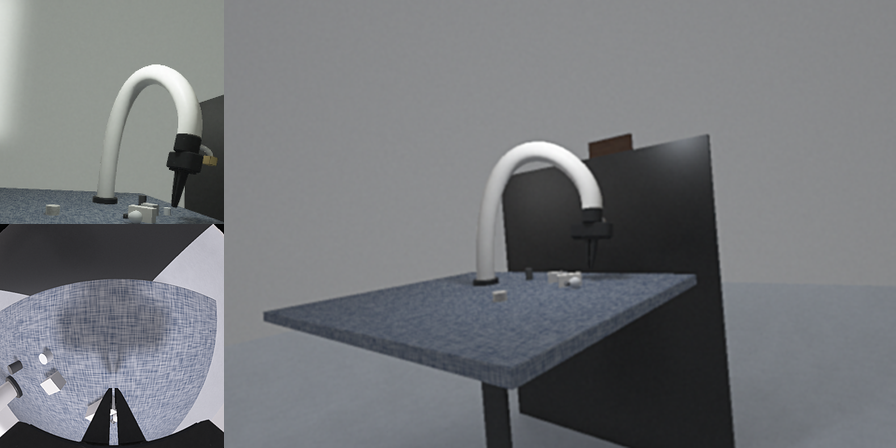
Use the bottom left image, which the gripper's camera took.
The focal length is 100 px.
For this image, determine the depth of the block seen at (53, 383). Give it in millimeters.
Roughly 137 millimeters
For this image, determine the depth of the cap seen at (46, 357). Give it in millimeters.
Roughly 140 millimeters
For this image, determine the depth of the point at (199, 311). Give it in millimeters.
Roughly 139 millimeters
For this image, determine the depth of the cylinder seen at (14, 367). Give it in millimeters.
Roughly 142 millimeters
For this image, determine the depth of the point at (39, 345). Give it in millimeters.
Roughly 159 millimeters
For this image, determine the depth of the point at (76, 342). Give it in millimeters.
Roughly 155 millimeters
